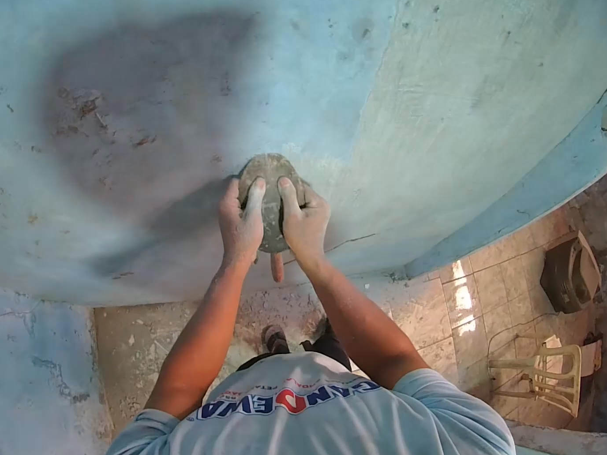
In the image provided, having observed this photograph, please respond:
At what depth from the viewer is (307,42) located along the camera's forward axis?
23.6cm

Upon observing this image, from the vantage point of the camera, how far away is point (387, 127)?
0.394m

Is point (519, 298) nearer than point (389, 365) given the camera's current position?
No

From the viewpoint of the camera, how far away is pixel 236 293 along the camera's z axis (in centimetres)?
39.7

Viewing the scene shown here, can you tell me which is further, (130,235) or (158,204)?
(130,235)

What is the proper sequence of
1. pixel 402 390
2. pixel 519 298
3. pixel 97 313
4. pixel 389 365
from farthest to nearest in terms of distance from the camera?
1. pixel 519 298
2. pixel 97 313
3. pixel 389 365
4. pixel 402 390

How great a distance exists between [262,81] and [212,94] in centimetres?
6.0

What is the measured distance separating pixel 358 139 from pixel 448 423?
1.314 feet

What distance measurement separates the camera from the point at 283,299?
1.475 meters

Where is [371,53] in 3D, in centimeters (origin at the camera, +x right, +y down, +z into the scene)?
(8.3, -20.0, 25.9)

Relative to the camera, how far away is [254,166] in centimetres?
40.5

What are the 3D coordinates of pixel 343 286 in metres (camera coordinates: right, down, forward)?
(0.063, 0.093, 0.416)

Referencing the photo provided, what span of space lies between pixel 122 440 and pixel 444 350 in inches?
66.75

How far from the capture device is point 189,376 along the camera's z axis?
0.336 metres

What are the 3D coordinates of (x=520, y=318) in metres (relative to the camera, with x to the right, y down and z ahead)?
(1.626, 0.653, 1.439)

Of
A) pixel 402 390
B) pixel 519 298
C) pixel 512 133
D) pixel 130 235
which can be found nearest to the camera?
pixel 402 390

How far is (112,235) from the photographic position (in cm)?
53.5

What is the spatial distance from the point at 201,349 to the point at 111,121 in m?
0.348

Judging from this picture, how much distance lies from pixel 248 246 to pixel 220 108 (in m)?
0.204

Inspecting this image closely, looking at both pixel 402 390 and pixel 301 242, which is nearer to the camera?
pixel 402 390

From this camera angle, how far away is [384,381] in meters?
0.362

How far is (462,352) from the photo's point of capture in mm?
1395

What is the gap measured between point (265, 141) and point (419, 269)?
1.297 m
